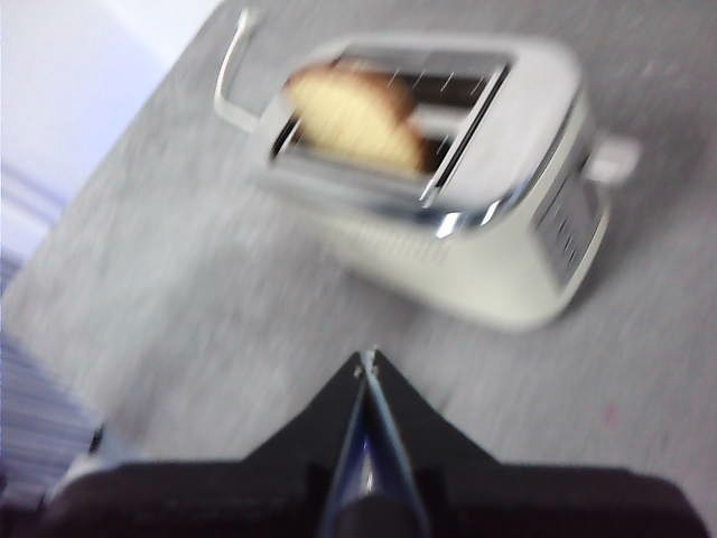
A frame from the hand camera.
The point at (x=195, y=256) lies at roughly 66.4 cm from the camera.
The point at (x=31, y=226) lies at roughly 131.0 cm from the camera.
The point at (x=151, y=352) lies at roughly 61.8 cm from the camera.
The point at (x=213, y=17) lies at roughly 96.4 cm from the camera.
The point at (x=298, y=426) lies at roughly 9.1 cm from the camera.
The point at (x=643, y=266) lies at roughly 39.9 cm from the camera.
